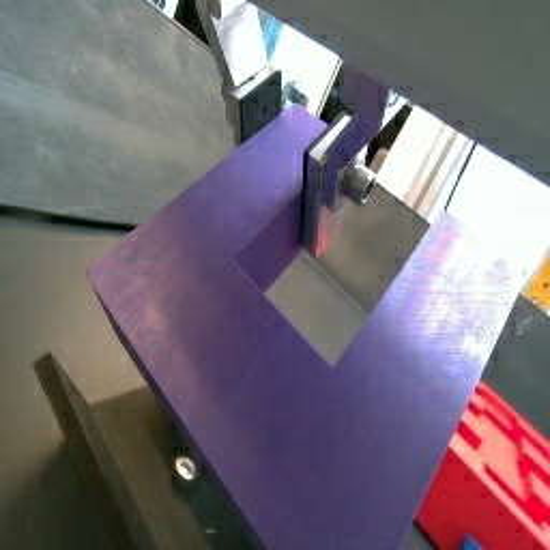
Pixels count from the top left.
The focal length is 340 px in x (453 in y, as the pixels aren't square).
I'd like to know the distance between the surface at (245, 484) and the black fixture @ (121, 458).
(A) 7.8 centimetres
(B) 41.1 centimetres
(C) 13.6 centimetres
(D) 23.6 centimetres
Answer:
A
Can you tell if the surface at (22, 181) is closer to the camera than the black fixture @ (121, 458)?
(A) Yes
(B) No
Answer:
B
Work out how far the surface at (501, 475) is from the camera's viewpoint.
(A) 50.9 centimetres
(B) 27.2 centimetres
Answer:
B
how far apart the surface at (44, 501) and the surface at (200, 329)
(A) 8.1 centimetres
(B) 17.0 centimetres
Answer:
A
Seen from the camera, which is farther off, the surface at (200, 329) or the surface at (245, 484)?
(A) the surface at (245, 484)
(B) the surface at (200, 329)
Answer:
B
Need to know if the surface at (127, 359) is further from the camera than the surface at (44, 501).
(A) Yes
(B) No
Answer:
A
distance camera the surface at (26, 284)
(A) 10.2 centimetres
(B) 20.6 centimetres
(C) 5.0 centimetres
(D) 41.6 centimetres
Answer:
B
